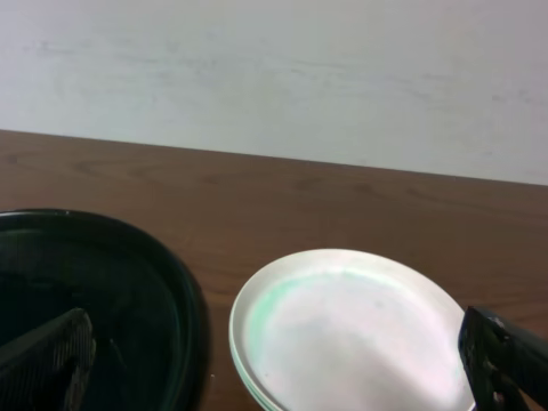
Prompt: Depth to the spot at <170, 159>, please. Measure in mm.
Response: 585 millimeters.

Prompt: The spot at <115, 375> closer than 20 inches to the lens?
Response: Yes.

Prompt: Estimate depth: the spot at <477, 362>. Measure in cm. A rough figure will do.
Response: 9 centimeters.

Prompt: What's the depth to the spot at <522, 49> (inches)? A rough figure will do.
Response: 20 inches.

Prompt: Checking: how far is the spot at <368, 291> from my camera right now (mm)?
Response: 341 millimeters.

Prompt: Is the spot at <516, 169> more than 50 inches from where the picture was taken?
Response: No.

